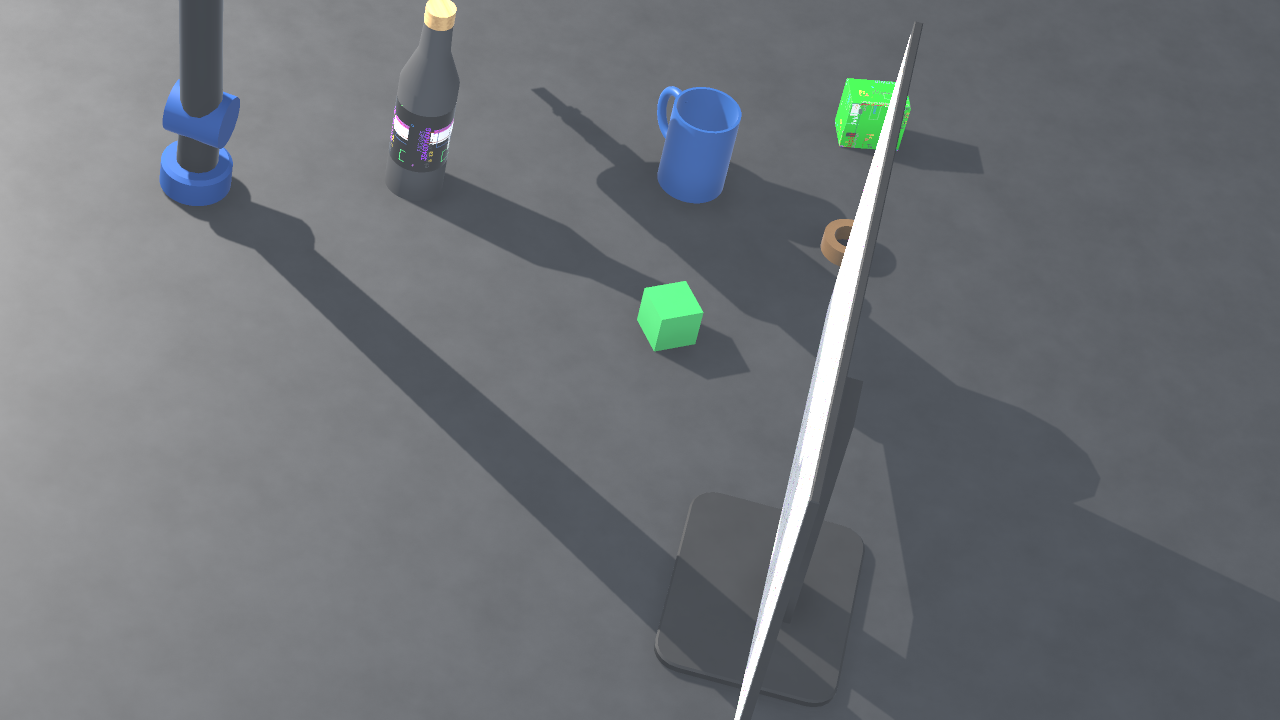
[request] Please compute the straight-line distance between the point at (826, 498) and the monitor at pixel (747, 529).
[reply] About 0.7 ft.
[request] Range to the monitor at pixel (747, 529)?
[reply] 9.5 ft or so.
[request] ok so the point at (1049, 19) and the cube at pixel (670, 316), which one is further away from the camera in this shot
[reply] It's the point at (1049, 19).
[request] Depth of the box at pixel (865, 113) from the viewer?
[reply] I'd say 10.7 ft.
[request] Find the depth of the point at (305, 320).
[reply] 9.8 ft from the camera.
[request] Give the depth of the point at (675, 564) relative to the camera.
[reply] I'd estimate 9.3 ft.
